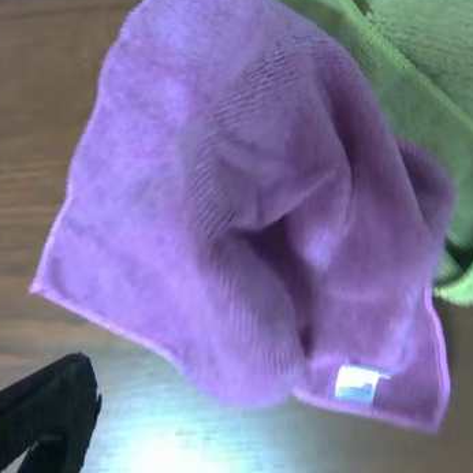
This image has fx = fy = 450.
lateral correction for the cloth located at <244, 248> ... Left 2.1 centimetres
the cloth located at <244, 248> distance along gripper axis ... 7.1 centimetres
